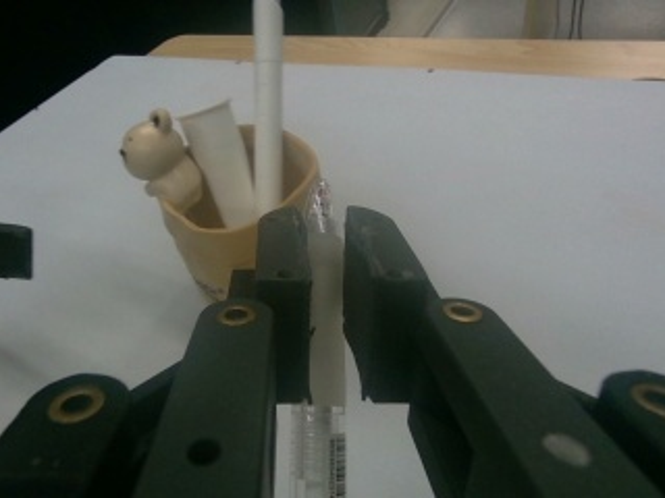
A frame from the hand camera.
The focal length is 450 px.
| point (109, 189) observed depth (inches) | 13.1 |
| nearer the camera, point (289, 140) or point (630, 119) | point (289, 140) |
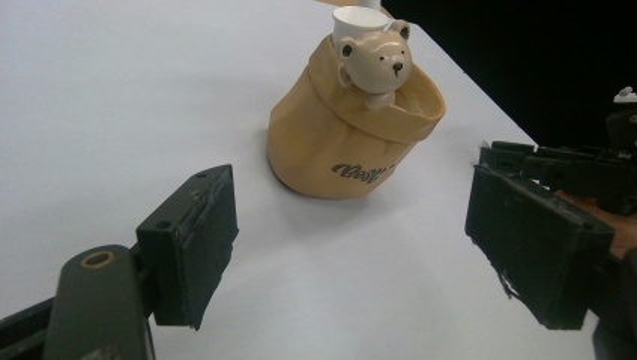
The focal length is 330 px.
| point (409, 210) observed depth (inches) | 9.4 |
| nearer the camera, the holder near (353, 143) or point (218, 344) | point (218, 344) |
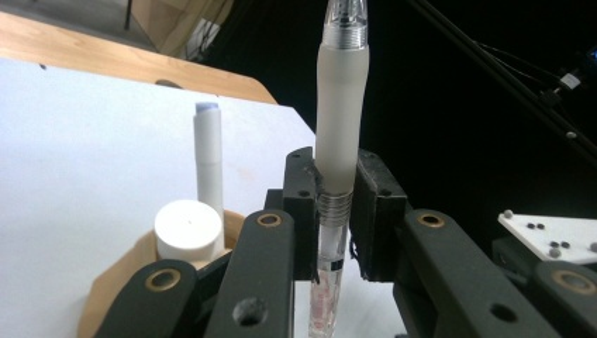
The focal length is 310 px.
| the pen near (341, 134) observed depth (inches) | 3.5 |
| nearer the camera, point (64, 203) or point (452, 197) | point (64, 203) |
